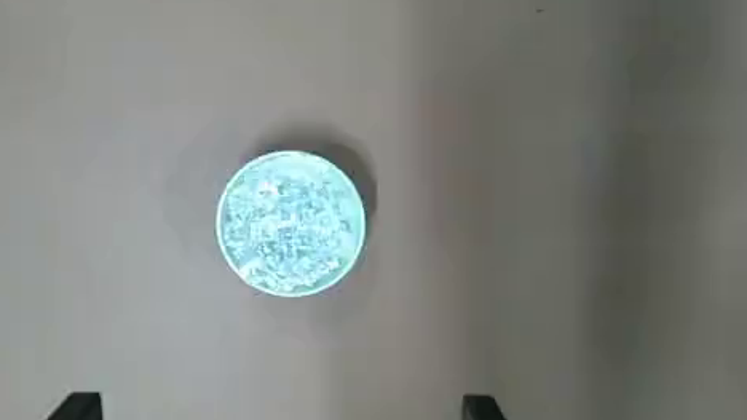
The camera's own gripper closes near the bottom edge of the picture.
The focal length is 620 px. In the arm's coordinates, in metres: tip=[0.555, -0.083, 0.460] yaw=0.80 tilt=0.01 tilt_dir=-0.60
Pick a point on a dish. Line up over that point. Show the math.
Dish: at (292, 222)
Spot straight below the gripper: (316, 194)
Gap right in the image ≈ -0.022 m
Gap up in the image ≈ -0.027 m
Image right, in the arm's axes = (cos(yaw), sin(yaw)) = (cos(0.80), sin(0.80)) = (0.697, 0.717)
Image up, in the arm's axes = (-sin(yaw), cos(yaw)) = (-0.717, 0.697)
Move = gap right × image right + gap up × image up = -0.022 × (0.697, 0.717) + (-0.027) × (-0.717, 0.697) = (0.004, -0.035) m
New position = tip + move = (0.555, -0.083) + (0.004, -0.035) = (0.559, -0.118) m
Distance to move = √(0.004² + (-0.035)²) = 0.035 m
Already lined up (within 0.02 m)? 0.035 ≥ 0.02, so no
